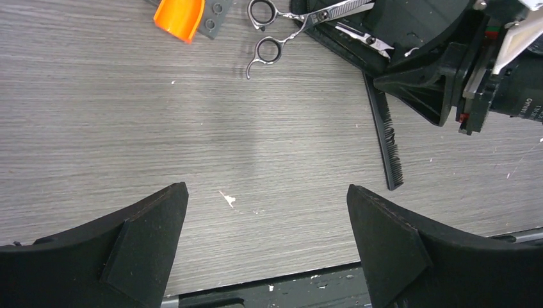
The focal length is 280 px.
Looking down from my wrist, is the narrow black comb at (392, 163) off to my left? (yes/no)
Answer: No
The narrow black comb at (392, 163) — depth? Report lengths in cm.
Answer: 34.4
